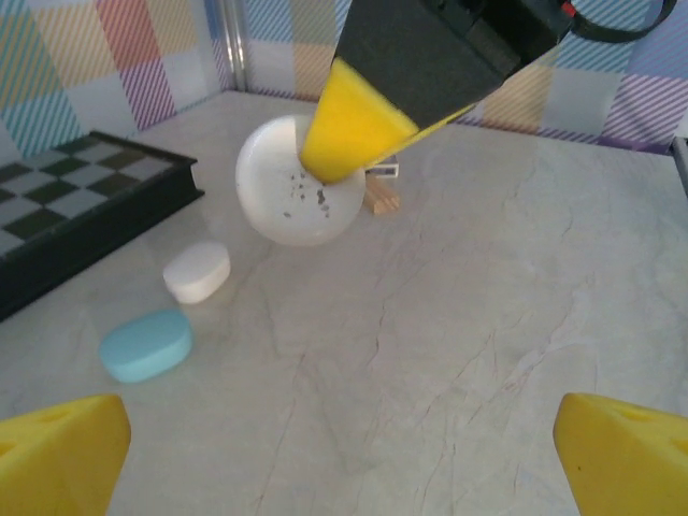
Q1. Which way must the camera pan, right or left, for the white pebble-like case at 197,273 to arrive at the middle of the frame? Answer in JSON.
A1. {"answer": "left"}

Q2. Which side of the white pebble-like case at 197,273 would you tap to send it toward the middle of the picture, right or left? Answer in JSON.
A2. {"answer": "left"}

